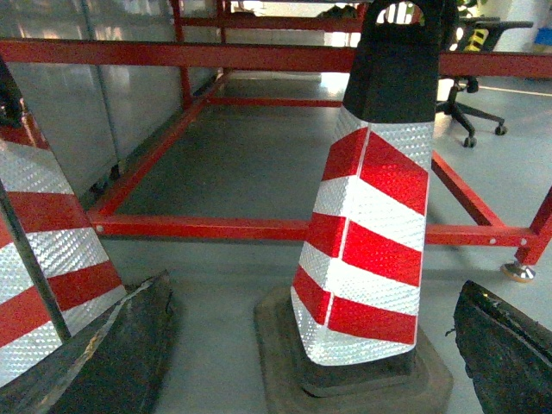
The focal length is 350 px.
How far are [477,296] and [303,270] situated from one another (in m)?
0.58

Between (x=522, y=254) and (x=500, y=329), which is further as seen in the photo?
(x=522, y=254)

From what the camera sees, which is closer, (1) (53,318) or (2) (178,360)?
(1) (53,318)

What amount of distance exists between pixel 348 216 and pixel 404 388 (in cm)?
38.3

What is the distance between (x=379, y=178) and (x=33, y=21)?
96.4cm

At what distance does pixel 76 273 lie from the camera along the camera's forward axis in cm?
54.3

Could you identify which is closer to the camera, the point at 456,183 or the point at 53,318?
the point at 53,318

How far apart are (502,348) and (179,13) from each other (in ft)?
7.13

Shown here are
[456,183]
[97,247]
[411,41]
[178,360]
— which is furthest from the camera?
[456,183]

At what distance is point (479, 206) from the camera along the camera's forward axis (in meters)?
1.03

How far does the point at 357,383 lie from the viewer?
2.093ft

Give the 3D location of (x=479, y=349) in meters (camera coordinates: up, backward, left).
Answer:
(-0.034, -0.088, -0.050)

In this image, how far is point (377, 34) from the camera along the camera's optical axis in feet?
1.44

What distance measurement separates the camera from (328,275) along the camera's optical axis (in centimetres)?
55.2

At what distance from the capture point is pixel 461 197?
1111mm

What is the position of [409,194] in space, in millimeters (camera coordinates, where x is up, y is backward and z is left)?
(30, -500, -179)

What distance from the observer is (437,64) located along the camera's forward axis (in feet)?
1.44

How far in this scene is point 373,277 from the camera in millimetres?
549

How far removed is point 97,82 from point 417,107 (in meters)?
1.11

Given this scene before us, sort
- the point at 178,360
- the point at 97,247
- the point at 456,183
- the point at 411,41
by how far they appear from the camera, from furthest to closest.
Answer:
the point at 456,183 > the point at 178,360 > the point at 97,247 > the point at 411,41

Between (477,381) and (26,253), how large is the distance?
51.9 cm

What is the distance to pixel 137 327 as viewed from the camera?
82mm

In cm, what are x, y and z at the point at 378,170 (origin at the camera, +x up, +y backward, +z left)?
(6.2, -47.5, -12.8)
